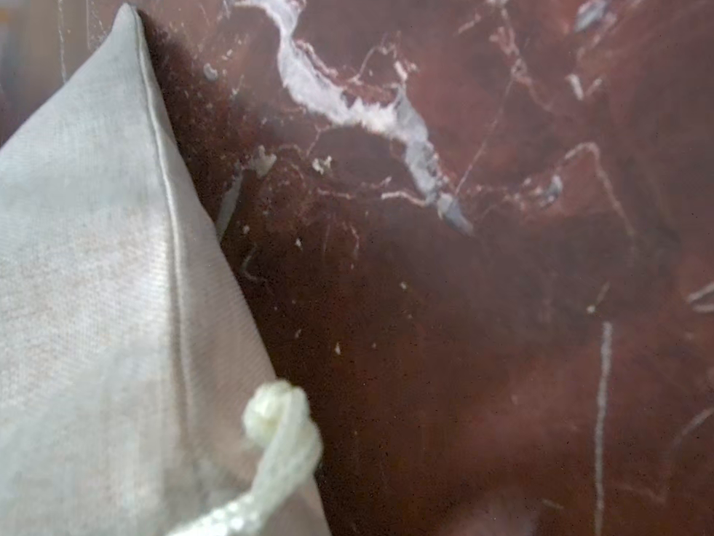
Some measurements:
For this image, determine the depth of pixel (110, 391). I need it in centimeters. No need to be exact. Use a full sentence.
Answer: From the lens, pixel (110, 391) is about 10 centimeters away.
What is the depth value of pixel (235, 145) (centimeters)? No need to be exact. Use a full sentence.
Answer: From the viewpoint of this photo, pixel (235, 145) is 18 centimeters away.
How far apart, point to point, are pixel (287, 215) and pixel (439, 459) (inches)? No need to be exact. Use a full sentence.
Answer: The distance of pixel (287, 215) from pixel (439, 459) is about 3 inches.
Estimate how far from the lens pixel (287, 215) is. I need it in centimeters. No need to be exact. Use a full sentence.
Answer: The distance between the lens and pixel (287, 215) is 16 centimeters.
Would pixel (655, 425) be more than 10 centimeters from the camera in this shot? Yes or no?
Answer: No.
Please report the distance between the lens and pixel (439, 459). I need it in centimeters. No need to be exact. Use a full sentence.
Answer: The distance between the lens and pixel (439, 459) is 11 centimeters.
